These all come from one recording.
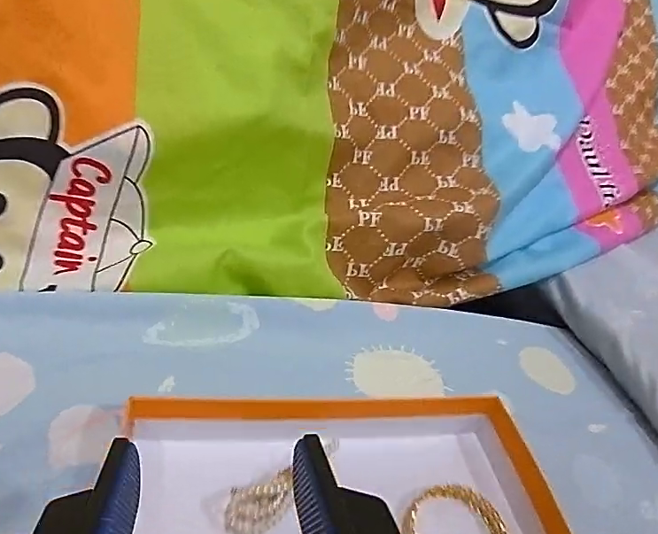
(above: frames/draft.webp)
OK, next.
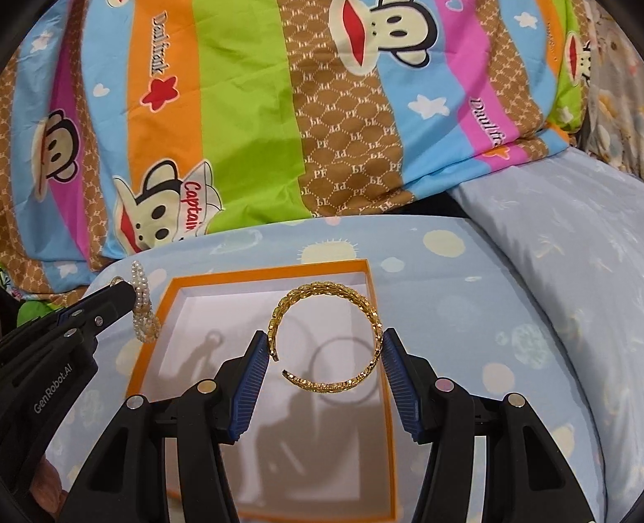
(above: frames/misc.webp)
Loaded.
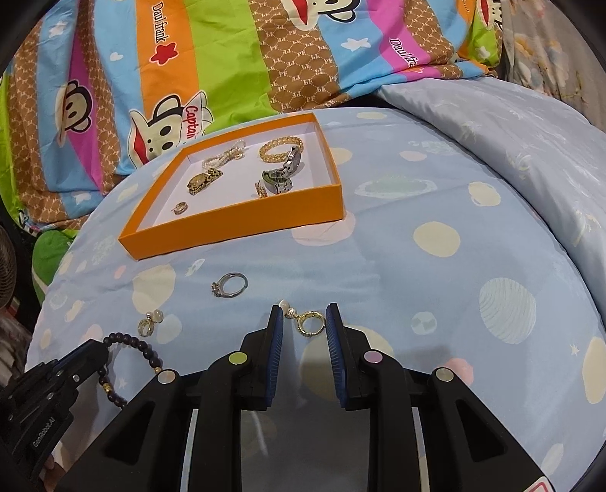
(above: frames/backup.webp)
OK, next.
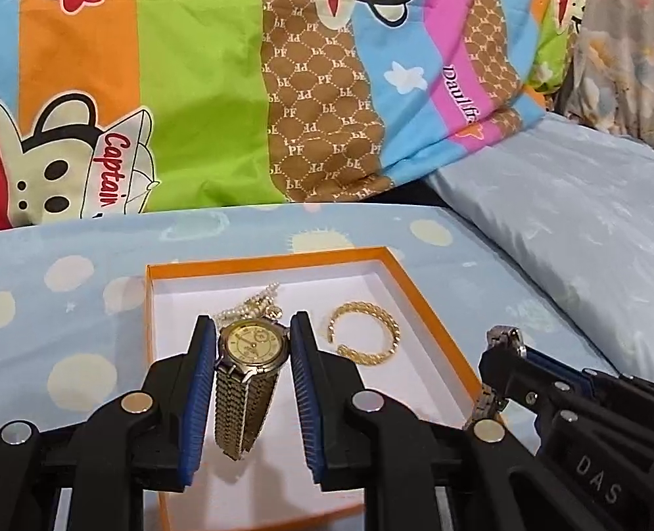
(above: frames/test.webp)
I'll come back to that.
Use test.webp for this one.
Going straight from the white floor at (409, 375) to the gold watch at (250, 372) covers 0.204 metres.
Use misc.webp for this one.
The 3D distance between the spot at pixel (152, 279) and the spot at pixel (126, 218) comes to 0.141 metres.
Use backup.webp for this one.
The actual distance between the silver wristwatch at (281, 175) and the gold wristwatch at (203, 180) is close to 0.100 metres.
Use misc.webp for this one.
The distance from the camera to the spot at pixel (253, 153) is 0.339 metres.
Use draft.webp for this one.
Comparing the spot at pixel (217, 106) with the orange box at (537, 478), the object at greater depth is the spot at pixel (217, 106).
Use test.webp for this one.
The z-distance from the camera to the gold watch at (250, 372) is 0.116 metres.
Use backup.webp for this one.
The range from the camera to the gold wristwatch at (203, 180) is 0.257 metres.
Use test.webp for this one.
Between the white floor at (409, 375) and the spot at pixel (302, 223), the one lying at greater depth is the spot at pixel (302, 223).
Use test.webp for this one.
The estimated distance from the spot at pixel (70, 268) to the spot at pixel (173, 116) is 0.194 metres.
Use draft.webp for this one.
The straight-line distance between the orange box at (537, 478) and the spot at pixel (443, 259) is 0.206 metres.
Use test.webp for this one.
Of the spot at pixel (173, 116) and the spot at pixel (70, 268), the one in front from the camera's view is the spot at pixel (70, 268).
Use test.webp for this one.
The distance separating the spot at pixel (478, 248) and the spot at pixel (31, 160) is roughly 0.493 metres.
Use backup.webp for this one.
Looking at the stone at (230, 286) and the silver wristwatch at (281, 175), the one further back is the silver wristwatch.
